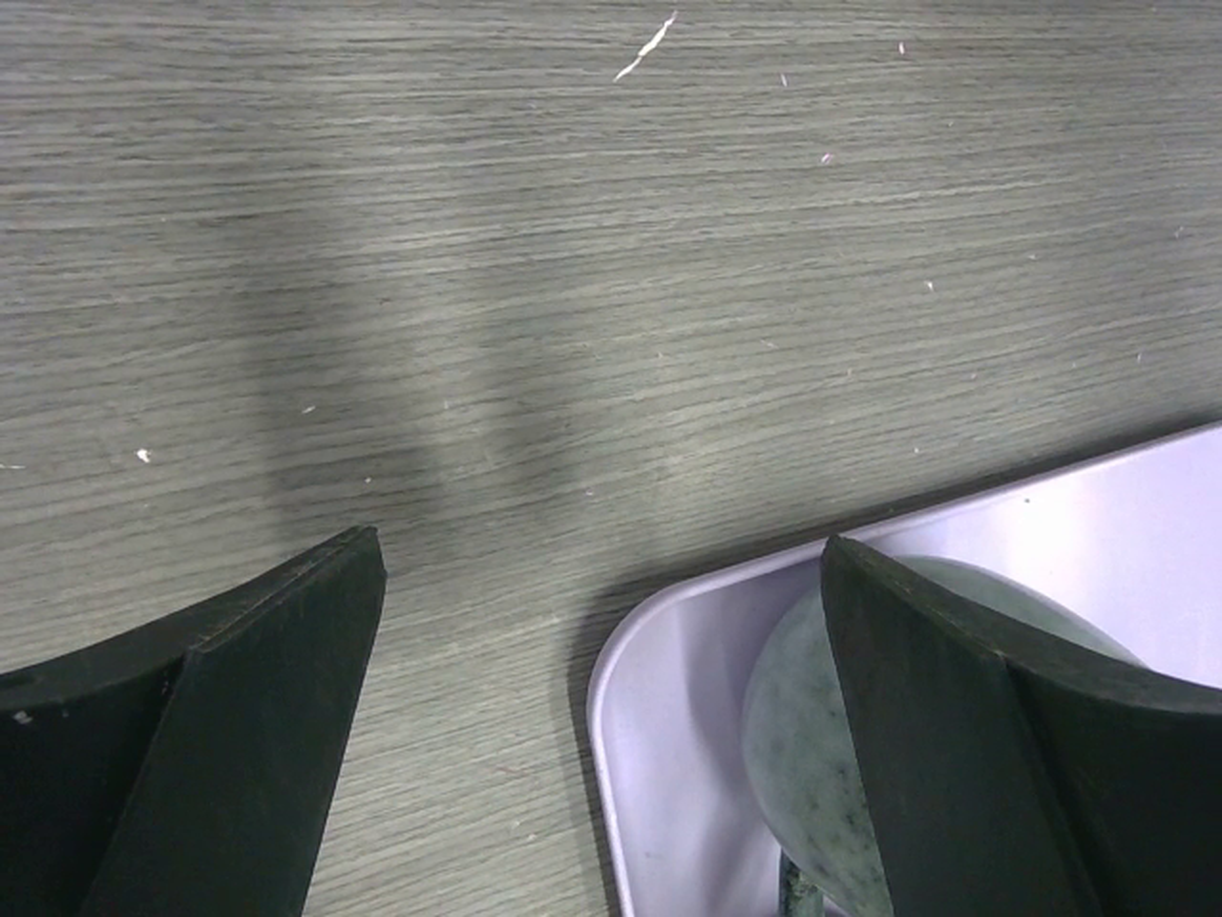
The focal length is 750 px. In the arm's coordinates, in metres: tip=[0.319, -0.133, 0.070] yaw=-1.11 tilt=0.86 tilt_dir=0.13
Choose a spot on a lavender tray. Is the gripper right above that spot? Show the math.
Lavender tray: pixel (1079, 533)
Spot straight below the gripper: (529, 508)
Error right in the image ≈ 0.205 m
Error up in the image ≈ -0.018 m
Image right, in the arm's axes = (cos(yaw), sin(yaw)) = (cos(-1.11), sin(-1.11)) = (0.445, -0.896)
Image up, in the arm's axes = (-sin(yaw), cos(yaw)) = (0.896, 0.445)
Move = error right × image right + error up × image up = 0.205 × (0.445, -0.896) + (-0.018) × (0.896, 0.445) = (0.075, -0.192) m
New position = tip + move = (0.319, -0.133) + (0.075, -0.192) = (0.394, -0.325) m
Distance to move = √(0.075² + (-0.192)²) = 0.206 m
Lined up (within 0.02 m)? 0.206 ≥ 0.02, so no
